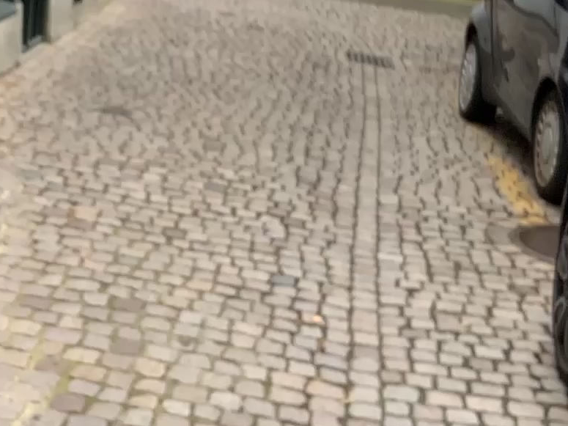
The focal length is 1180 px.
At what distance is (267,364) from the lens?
351cm

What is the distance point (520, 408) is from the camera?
345 centimetres

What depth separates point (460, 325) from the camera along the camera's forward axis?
403 cm

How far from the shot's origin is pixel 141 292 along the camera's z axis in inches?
152

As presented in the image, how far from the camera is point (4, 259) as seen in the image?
3.93 metres

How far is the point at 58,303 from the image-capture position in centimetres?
366
